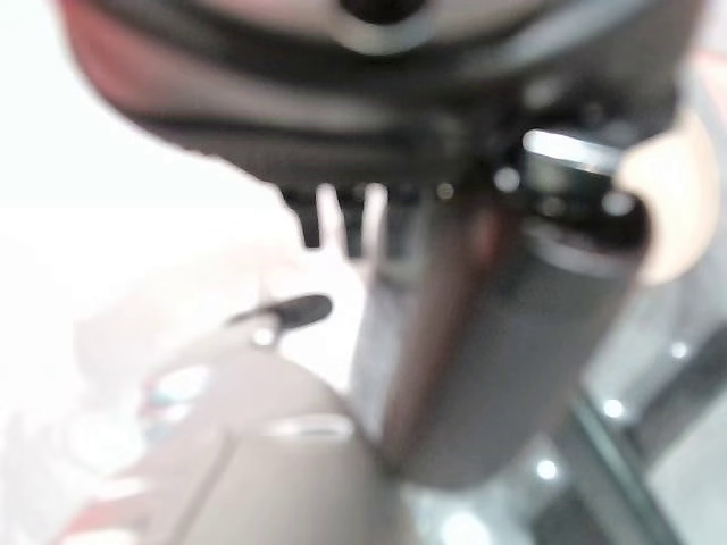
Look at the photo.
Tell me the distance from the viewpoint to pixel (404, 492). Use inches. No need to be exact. ~4 in
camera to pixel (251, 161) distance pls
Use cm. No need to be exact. ~6 cm
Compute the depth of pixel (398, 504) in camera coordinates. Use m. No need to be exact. ~0.10 m
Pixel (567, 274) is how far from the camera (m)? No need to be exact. ~0.04 m
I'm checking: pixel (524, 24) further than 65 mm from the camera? no
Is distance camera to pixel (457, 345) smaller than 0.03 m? no
